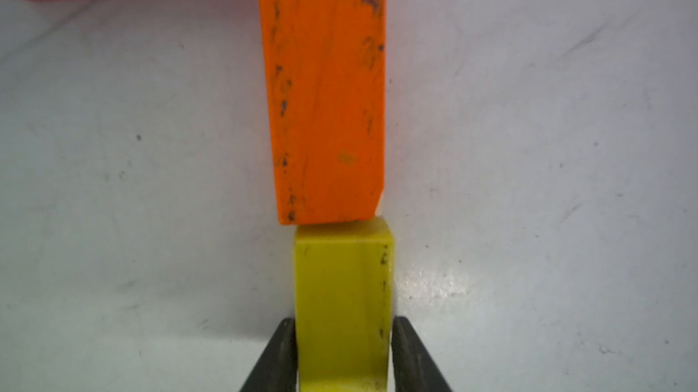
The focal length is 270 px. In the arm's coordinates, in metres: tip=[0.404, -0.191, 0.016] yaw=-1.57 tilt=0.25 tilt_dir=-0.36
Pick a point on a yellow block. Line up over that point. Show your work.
Yellow block: at (342, 276)
Where the gripper would land: (338, 329)
Error right in the image ≈ 0.000 m
Error up in the image ≈ 0.029 m
Image right, in the arm's axes = (cos(yaw), sin(yaw)) = (cos(-1.57), sin(-1.57)) = (0.001, -1.000)
Image up, in the arm's axes = (-sin(yaw), cos(yaw)) = (1.000, 0.001)
Move = error right × image right + error up × image up = 0.000 × (0.001, -1.000) + 0.029 × (1.000, 0.001) = (0.029, 0.000) m
Goal = tip + move = (0.404, -0.191) + (0.029, 0.000) = (0.433, -0.191) m
Length of the move = √(0.029² + 0.000²) = 0.029 m
Lined up to begin with (within 0.02 m)? 0.029 ≥ 0.02, so no
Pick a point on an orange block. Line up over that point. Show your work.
Orange block: at (325, 78)
Where the gripper would land: (338, 329)
Error right in the image ≈ -0.004 m
Error up in the image ≈ 0.077 m
Image right, in the arm's axes = (cos(yaw), sin(yaw)) = (cos(-1.57), sin(-1.57)) = (0.001, -1.000)
Image up, in the arm's axes = (-sin(yaw), cos(yaw)) = (1.000, 0.001)
Move = error right × image right + error up × image up = -0.004 × (0.001, -1.000) + 0.077 × (1.000, 0.001) = (0.077, 0.004) m
Goal = tip + move = (0.404, -0.191) + (0.077, 0.004) = (0.481, -0.187) m
Length of the move = √(0.077² + 0.004²) = 0.077 m
Lined up to begin with (within 0.02 m)? 0.077 ≥ 0.02, so no
